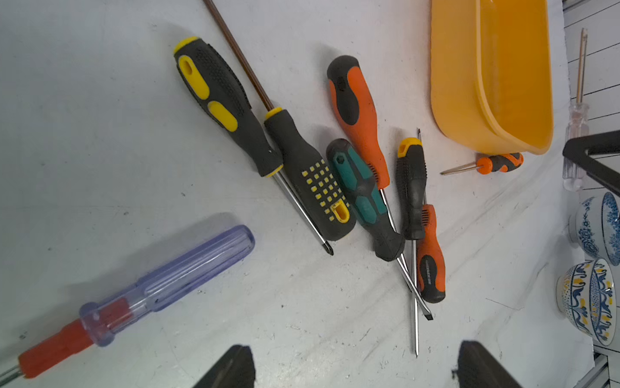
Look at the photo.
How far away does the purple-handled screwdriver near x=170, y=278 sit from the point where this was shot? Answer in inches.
6 inches.

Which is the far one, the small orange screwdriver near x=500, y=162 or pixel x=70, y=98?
The small orange screwdriver near x=500, y=162.

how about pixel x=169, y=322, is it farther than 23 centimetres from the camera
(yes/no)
No.

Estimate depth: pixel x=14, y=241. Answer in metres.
0.14 metres.

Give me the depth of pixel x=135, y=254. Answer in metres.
0.17 metres.

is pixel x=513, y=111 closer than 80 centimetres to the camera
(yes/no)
Yes.

